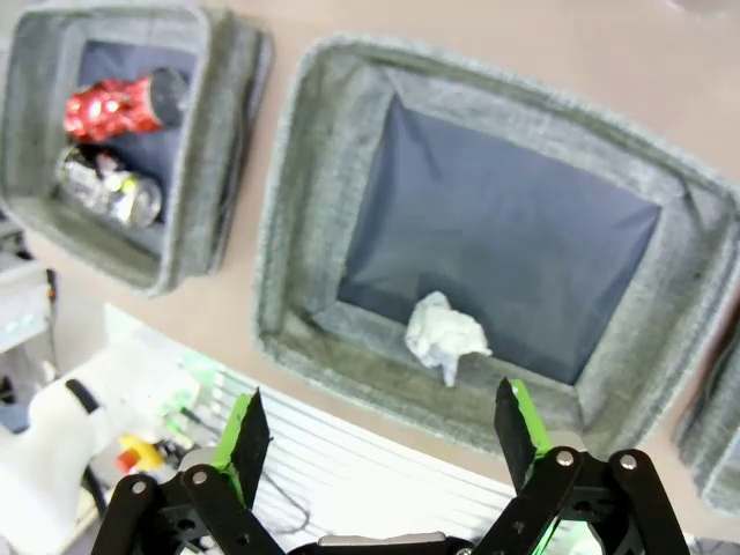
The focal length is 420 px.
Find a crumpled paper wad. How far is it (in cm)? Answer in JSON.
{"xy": [445, 335], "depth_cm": 29.1}
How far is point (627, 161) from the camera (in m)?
0.238
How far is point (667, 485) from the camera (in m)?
0.308
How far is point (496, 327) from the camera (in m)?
0.310
